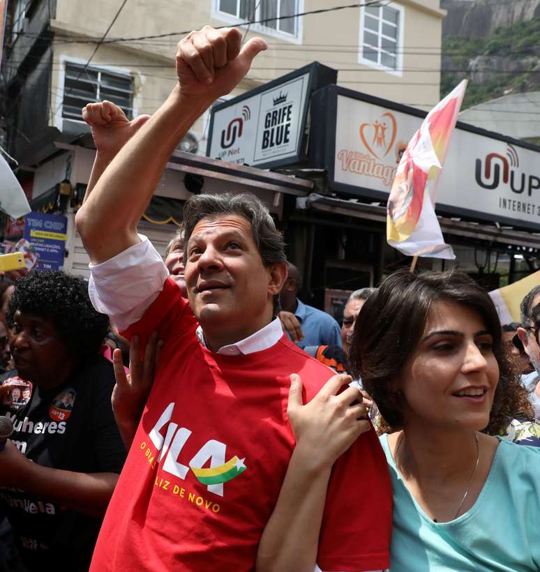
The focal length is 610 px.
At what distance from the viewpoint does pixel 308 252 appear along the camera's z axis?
7969mm

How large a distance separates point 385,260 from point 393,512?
8.86 meters

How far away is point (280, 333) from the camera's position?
5.53 ft

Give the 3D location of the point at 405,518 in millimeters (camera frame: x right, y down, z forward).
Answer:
(333, 573, 1501)

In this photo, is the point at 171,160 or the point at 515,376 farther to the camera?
the point at 171,160

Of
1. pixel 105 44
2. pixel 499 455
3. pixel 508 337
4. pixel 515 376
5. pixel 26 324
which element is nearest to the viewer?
pixel 499 455

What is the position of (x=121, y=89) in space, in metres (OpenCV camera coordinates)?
(-3.33, -4.41, 13.68)

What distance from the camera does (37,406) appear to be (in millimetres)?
2164

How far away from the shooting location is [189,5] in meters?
14.2

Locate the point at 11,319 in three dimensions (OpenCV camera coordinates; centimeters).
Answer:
(-104, 14, 245)

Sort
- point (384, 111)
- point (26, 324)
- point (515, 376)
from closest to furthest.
point (515, 376), point (26, 324), point (384, 111)

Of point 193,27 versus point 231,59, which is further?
point 193,27

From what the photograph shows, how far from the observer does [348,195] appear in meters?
7.73

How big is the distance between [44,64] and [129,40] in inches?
77.0

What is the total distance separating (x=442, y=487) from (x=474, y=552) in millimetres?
197

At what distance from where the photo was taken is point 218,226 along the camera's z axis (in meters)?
1.69

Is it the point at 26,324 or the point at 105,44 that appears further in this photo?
the point at 105,44

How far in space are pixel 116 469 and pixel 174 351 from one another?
543mm

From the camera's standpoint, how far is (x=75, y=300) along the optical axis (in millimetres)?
2348

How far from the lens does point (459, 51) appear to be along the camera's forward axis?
182 feet

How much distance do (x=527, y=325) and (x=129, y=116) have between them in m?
12.8

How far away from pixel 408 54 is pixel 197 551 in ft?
57.3

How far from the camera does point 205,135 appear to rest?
13.2 meters
